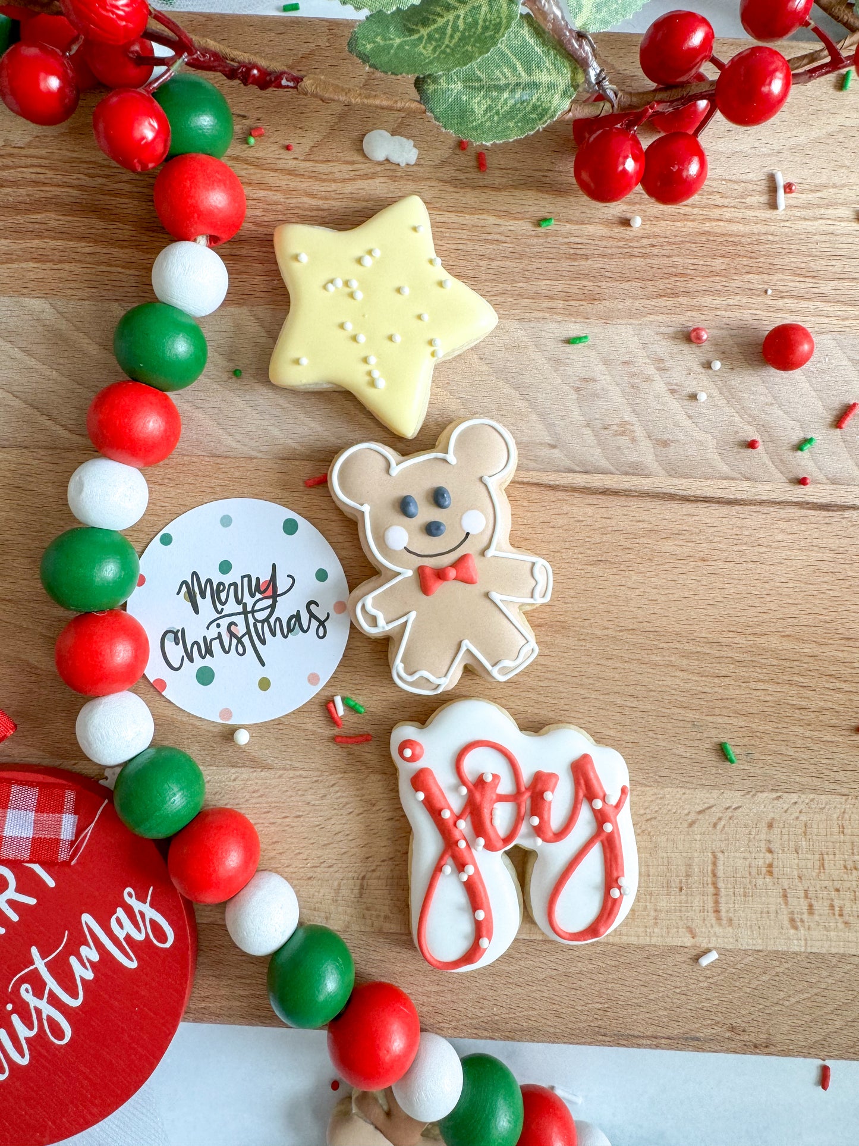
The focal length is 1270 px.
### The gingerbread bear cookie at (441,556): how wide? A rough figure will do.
~5 cm

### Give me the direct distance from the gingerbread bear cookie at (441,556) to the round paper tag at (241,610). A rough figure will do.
~5 cm

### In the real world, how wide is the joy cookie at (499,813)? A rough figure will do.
~6 cm

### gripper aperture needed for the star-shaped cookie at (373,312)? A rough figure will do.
~5 cm

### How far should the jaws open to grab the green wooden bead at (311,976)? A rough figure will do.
~2 cm

